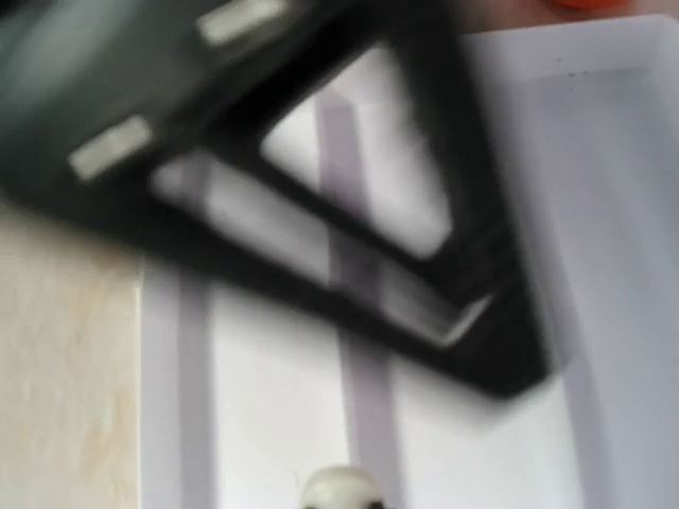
**What distance separates point (21, 428) from the camera (inches)?**
~9.6 inches

**What's the 3D distance point (198, 115) to point (405, 448) (inches)?**
~7.3 inches

**From the camera, how far is point (214, 227) (inches)?**
~2.8 inches

**Measure the straight-line distance from point (105, 190) to point (214, 227). In inches, please.**
~0.6 inches

**quick check: point (198, 115) or point (598, 288) closer to cam?**
point (198, 115)

**Please verify whether the lens is less than 5 inches from point (405, 448). Reply YES or NO.**
NO

**How far away does point (488, 283) sit from the point where this was shot (inches)?**
~2.6 inches

**Would you say point (105, 190) sits under 1 inch away from the camera? Reply YES or NO.**
NO

